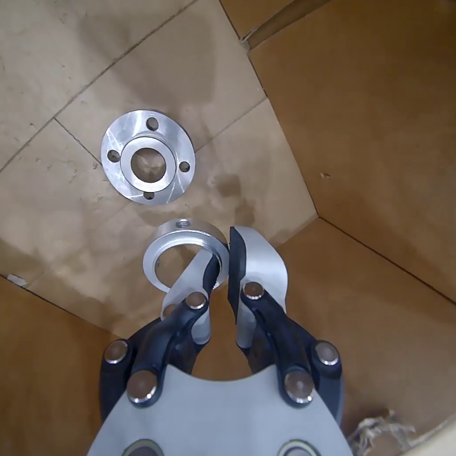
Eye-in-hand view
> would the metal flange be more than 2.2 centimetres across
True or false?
true
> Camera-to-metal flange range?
approximately 13.4 centimetres
